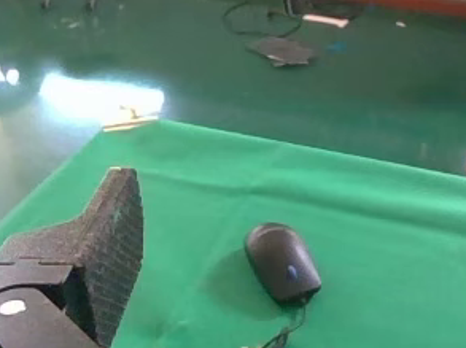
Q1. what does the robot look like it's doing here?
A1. It seems to be moving in to pick up or move the computer mouse on the cloth.

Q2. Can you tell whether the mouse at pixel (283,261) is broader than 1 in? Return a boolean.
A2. True

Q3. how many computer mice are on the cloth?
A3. just one

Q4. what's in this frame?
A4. A dark wired computer mouse lies on a green cloth, with part of a dark textured gripper at the left and a shiny green floor with some clutter behind.

